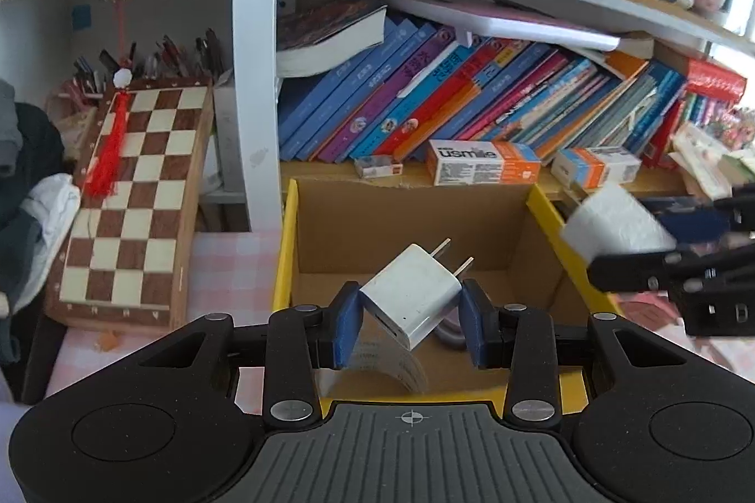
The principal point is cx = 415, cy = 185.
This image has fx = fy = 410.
Query: Output the position of the small charger relative to the camera: x, y, z in metres, axes x right, y down, z forward.
Result: [-0.001, 0.036, 0.138]
